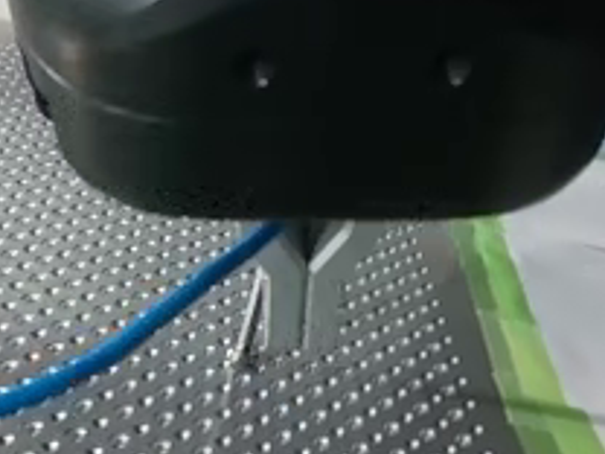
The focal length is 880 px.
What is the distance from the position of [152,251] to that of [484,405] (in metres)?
0.221

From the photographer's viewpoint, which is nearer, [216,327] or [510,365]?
[216,327]

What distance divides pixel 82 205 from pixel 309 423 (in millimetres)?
232

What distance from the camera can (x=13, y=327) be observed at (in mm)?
453

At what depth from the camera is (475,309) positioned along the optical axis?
1.945 ft

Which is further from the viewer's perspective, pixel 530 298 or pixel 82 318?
pixel 530 298

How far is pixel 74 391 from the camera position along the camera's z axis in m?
0.423

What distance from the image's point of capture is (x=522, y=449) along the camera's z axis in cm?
47.6

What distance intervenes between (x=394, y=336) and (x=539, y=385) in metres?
0.090

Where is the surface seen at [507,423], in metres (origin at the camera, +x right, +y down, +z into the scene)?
(0.113, 0.109, 0.493)

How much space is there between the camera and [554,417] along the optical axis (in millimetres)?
511

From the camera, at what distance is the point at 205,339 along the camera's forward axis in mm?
488

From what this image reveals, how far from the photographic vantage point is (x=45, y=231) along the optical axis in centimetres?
54.2

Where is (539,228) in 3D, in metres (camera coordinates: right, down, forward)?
(0.193, 0.002, 0.743)

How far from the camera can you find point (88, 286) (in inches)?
19.77

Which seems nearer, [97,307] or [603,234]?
[97,307]

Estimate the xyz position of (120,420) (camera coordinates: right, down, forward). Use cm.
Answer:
(-8.7, 9.3, 41.4)

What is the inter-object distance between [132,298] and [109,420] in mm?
107

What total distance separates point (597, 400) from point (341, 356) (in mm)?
160

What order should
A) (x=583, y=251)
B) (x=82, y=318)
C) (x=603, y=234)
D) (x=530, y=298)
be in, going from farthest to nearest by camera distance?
(x=603, y=234) > (x=583, y=251) > (x=530, y=298) > (x=82, y=318)

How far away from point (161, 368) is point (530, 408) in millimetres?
213

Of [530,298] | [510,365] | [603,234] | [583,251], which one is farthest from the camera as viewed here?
[603,234]

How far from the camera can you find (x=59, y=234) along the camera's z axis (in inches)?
21.42
